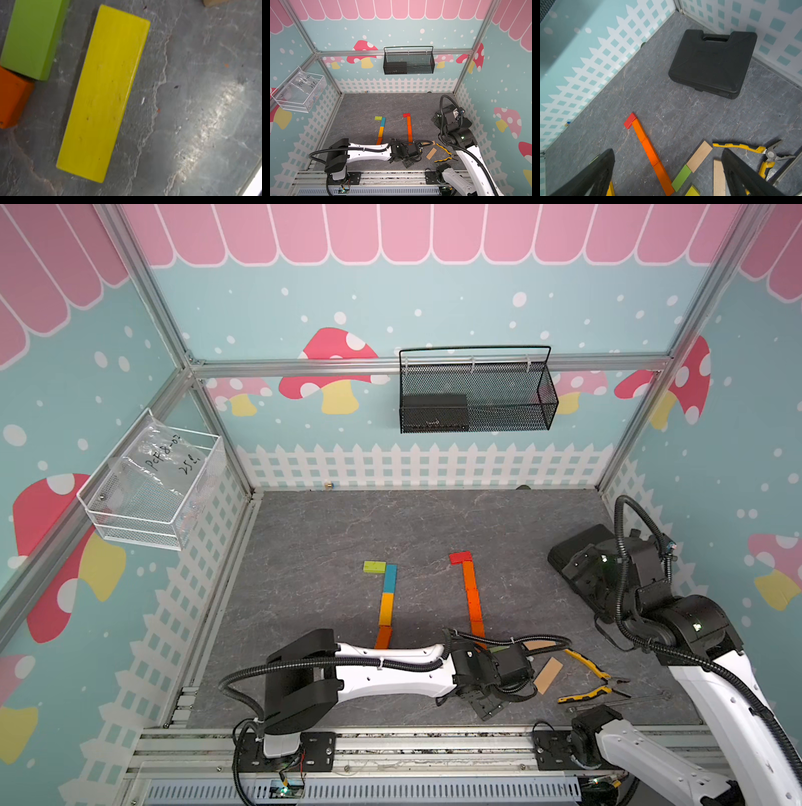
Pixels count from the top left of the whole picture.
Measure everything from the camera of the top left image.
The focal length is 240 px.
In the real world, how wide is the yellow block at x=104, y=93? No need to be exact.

1 in

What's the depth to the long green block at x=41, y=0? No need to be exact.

5 in

